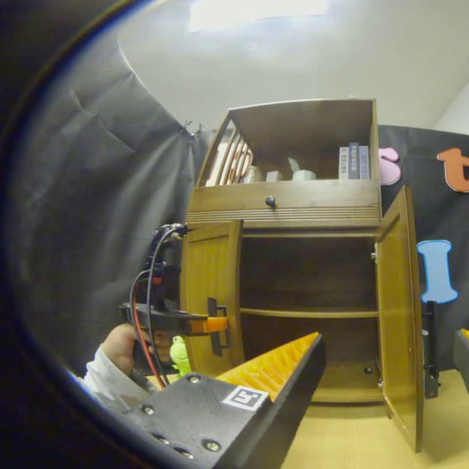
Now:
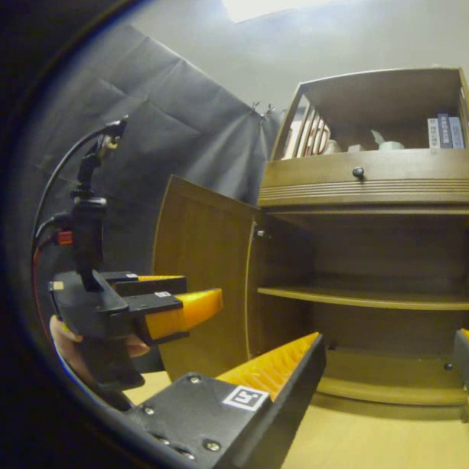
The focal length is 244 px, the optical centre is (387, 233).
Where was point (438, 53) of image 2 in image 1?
[365, 78]
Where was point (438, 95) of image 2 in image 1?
[352, 123]
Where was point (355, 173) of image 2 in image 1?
[268, 201]
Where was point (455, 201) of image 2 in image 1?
[352, 226]
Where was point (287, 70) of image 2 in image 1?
[224, 88]
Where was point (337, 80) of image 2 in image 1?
[262, 108]
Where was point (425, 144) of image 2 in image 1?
[335, 172]
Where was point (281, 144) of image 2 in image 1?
[207, 167]
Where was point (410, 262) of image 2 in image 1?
[321, 279]
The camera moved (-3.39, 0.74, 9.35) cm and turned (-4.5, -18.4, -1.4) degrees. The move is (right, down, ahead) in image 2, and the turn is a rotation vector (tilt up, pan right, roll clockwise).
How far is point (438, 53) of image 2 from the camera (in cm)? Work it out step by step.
Match in image 1: (365, 78)
Lens distortion: too large to triangulate
Depth: about 158.6 cm
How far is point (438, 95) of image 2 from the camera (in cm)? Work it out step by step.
Match in image 1: (352, 123)
Lens distortion: too large to triangulate
Depth: about 72.6 cm
